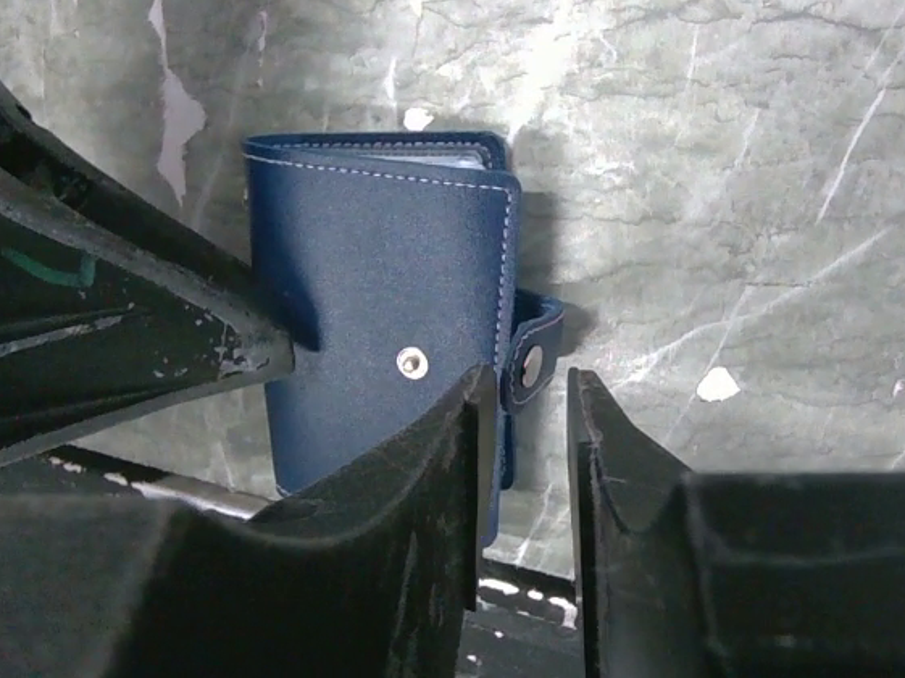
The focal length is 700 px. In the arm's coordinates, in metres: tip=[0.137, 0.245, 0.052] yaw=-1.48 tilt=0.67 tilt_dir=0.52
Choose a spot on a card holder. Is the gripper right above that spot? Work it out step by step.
Card holder: at (386, 210)
Spot straight below the gripper: (590, 326)
Gap right in the picture ~ -0.044 m
Gap up in the picture ~ 0.033 m
Picture right, in the arm's axes = (cos(yaw), sin(yaw)) = (cos(-1.48), sin(-1.48)) = (0.091, -0.996)
Picture up, in the arm's axes = (-sin(yaw), cos(yaw)) = (0.996, 0.091)
Move = gap right * picture right + gap up * picture up = -0.044 * (0.091, -0.996) + 0.033 * (0.996, 0.091) = (0.029, 0.047) m
Target = tip + move = (0.137, 0.245) + (0.029, 0.047) = (0.166, 0.292) m
Distance to move = sqrt(0.029**2 + 0.047**2) = 0.055 m
Lined up (within 0.02 m)? 0.055 >= 0.02, so no
